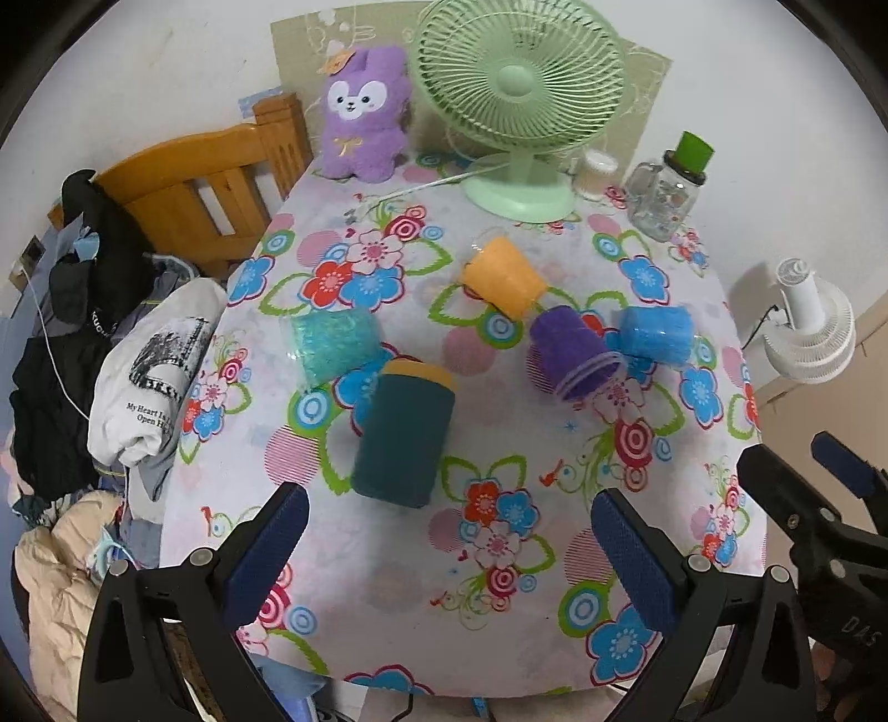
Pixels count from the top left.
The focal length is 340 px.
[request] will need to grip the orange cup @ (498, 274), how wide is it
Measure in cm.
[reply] 7.2 centimetres
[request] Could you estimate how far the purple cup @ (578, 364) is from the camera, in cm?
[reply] 26.4 centimetres
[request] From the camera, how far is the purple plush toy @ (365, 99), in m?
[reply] 0.331 metres
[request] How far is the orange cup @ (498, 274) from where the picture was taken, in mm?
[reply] 310 millimetres
